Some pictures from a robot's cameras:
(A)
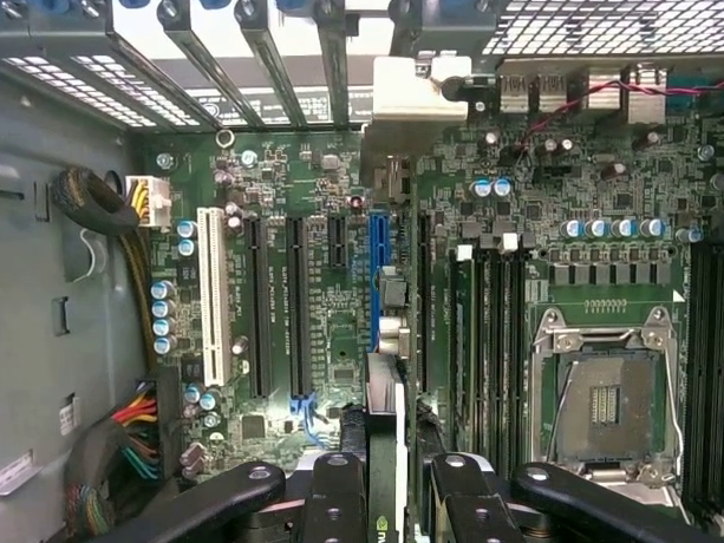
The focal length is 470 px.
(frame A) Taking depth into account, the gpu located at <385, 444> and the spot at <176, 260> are 0.152 m apart.
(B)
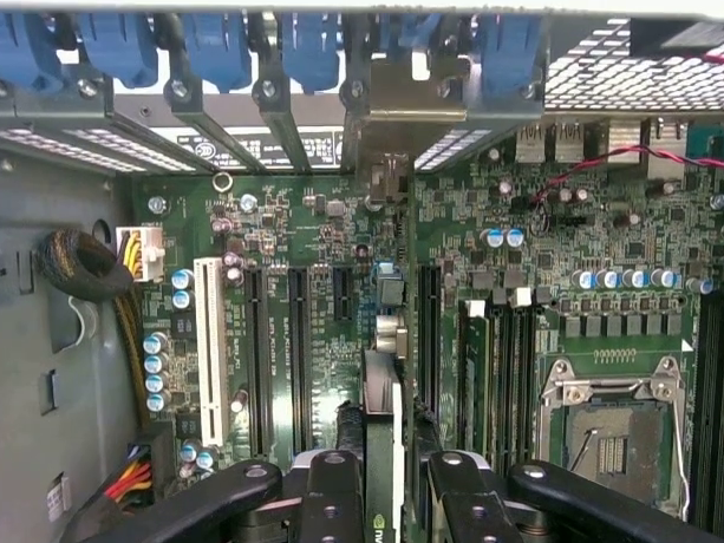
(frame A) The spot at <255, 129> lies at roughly 0.228 m from the camera.
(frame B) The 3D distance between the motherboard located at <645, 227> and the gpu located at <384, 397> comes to 0.166 m.
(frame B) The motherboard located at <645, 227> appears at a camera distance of 0.227 m.
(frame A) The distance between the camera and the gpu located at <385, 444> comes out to 0.129 m.
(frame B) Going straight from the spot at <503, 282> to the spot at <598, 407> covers 0.081 m.
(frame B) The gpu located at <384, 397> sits 0.148 m from the camera.
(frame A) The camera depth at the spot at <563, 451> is 0.238 m.
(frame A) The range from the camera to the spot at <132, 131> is 0.220 m.
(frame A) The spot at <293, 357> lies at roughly 0.234 m from the camera.
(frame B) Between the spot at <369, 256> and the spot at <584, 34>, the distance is 0.129 m.
